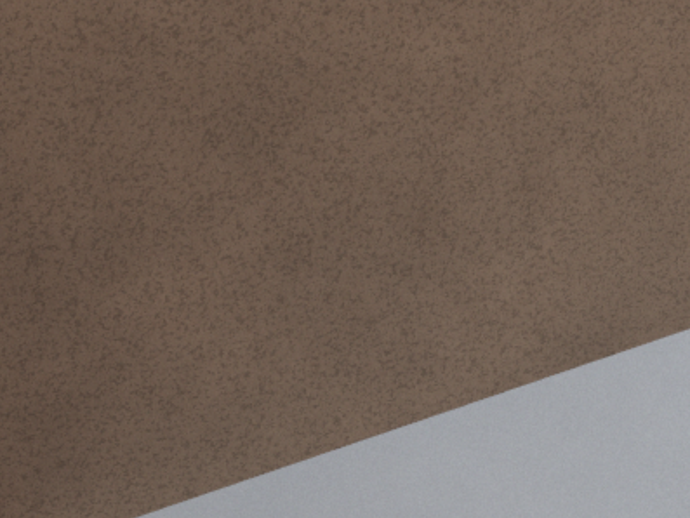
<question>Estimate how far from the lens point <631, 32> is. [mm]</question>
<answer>589 mm.</answer>
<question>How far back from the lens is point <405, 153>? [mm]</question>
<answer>580 mm.</answer>
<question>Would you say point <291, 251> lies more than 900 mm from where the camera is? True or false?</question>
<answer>False.</answer>
